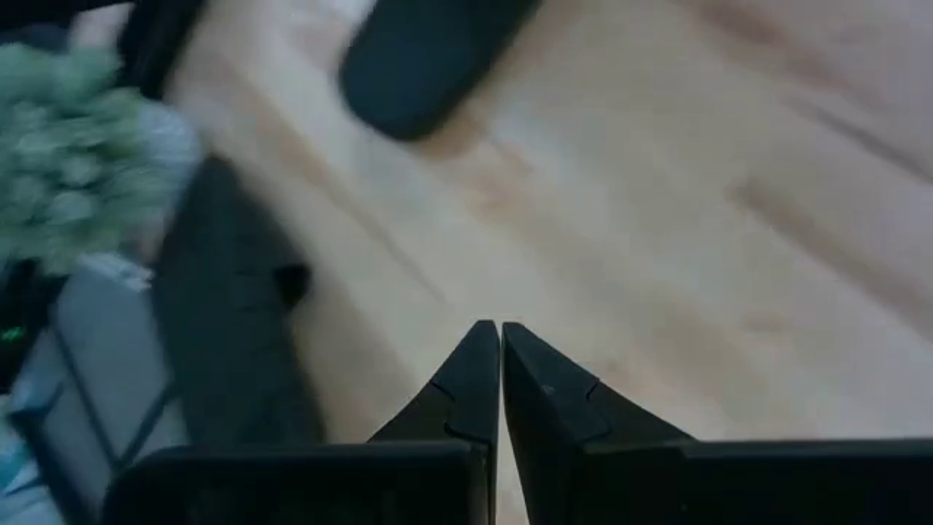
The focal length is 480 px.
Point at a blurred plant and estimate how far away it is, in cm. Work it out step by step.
Position in the image: (76, 139)
Endpoints: (99, 48), (99, 251)
Size in pixels = 251 - 48 = 203 px
True size ~ 13.3 cm
Distance = focal length * true size / size in pixels = 480 * 13.3 / 203 = 31.4 cm
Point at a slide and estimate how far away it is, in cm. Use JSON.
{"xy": [424, 54], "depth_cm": 26.5}
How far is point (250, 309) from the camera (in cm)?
24.9
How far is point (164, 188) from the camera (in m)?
0.348
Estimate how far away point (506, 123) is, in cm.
25.7
